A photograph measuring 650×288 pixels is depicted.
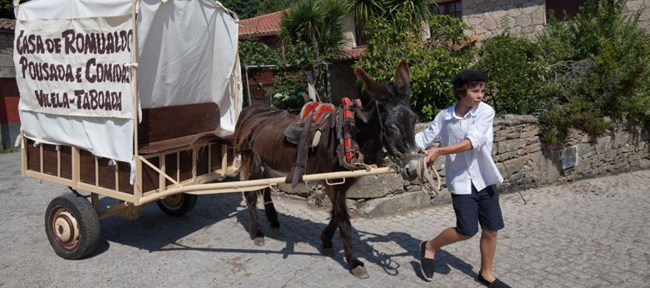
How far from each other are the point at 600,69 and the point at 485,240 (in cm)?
585

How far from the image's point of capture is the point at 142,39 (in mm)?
4098

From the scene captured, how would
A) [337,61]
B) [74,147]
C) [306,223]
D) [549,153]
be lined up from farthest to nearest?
[337,61]
[549,153]
[306,223]
[74,147]

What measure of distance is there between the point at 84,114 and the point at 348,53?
31.8ft

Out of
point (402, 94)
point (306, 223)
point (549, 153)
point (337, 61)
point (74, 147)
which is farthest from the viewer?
point (337, 61)

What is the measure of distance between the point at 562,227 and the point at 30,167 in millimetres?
6234

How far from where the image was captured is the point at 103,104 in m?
4.20

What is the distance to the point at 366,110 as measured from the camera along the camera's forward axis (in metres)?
3.93

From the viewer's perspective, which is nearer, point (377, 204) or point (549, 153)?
point (377, 204)

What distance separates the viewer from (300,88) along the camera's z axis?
11.1 meters

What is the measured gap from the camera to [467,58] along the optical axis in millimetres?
8234

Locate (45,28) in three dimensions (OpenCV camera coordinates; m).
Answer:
(-2.70, -1.12, 4.44)

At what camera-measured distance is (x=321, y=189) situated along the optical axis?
252 inches

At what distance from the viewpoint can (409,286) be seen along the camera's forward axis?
4.04m

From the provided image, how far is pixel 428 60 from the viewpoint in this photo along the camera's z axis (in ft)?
25.1

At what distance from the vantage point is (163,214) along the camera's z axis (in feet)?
20.4

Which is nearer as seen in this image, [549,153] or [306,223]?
[306,223]

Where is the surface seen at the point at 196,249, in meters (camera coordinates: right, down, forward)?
(-1.39, 1.15, 4.98)

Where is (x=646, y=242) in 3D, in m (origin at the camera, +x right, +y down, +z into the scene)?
(3.53, 1.08, 5.04)

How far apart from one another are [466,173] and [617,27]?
754cm

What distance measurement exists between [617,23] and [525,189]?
172 inches

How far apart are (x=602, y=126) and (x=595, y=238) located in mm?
3479
